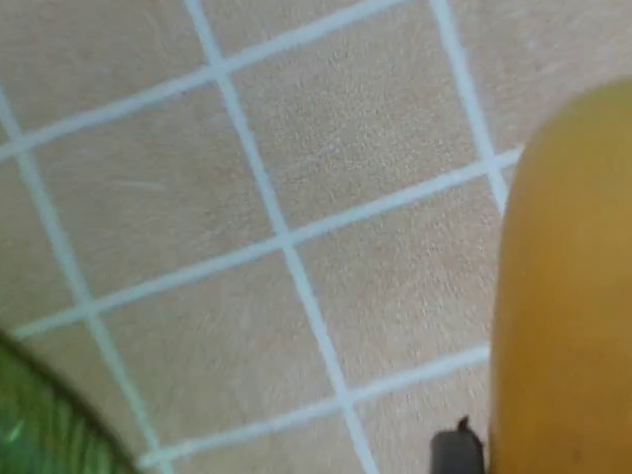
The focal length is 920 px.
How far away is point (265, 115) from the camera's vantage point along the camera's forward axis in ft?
0.656

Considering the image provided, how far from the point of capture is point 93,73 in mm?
205

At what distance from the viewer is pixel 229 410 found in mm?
212

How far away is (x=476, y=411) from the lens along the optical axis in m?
0.203

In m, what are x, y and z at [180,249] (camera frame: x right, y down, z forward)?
(-0.030, 0.003, 0.208)

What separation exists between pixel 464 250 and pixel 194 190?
0.061 meters

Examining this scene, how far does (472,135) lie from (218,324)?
70mm

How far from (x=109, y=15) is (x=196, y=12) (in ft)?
0.062

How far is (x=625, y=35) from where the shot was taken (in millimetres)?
184

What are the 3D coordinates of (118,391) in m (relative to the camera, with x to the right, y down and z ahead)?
(-0.045, 0.036, 0.215)

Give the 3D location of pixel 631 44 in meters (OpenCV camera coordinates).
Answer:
(0.063, -0.038, 0.184)

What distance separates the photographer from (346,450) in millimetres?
209

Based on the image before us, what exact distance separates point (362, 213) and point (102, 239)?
2.32 inches

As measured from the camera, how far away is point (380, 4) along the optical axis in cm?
19.1

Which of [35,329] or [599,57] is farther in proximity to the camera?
[35,329]

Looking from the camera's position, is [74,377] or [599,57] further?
[74,377]

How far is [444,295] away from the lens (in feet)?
0.656

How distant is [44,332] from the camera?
0.707ft

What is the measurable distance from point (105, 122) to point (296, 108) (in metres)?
0.042
